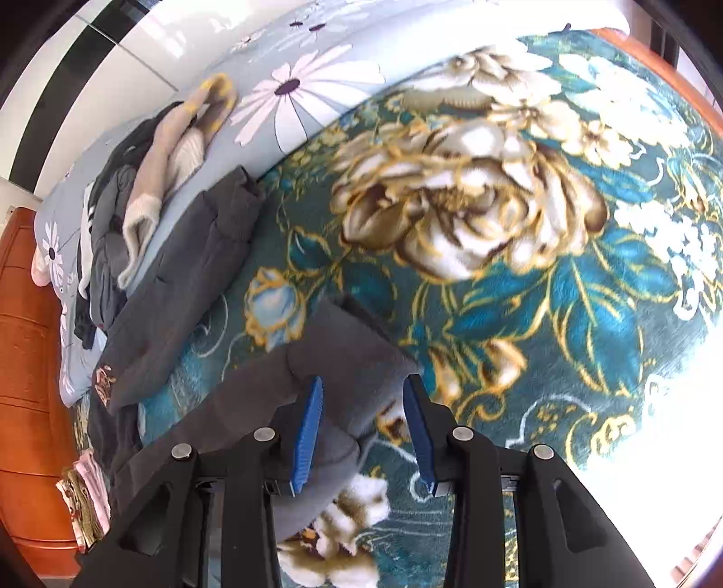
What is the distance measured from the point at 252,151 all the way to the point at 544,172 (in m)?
0.301

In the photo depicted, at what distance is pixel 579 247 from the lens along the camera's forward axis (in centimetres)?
14.6

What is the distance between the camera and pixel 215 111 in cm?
32.3

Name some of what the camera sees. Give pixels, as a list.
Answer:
- ribbed leg cuff [356, 352]

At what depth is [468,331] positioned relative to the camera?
0.169 metres

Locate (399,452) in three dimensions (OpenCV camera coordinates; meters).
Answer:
(0.026, 0.095, 0.167)

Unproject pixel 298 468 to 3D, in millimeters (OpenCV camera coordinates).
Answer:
(-17, 45, 68)

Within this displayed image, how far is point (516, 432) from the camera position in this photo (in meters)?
0.139

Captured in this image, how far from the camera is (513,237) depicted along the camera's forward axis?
16.9cm

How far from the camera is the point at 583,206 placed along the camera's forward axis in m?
0.149

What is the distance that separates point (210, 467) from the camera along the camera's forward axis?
0.212 ft

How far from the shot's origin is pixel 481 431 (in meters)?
0.149

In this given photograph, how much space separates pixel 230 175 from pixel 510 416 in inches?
12.91

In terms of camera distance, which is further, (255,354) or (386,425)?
(255,354)

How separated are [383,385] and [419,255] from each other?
9.5 centimetres

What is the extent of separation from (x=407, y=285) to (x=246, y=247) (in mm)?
174

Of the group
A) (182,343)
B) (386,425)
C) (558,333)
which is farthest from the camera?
(182,343)

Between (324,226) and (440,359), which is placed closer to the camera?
(440,359)
